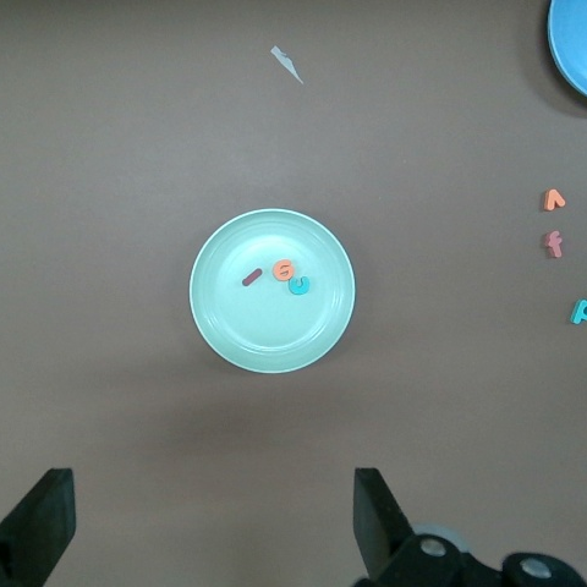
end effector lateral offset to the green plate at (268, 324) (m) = right by 0.037
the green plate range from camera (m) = 0.587
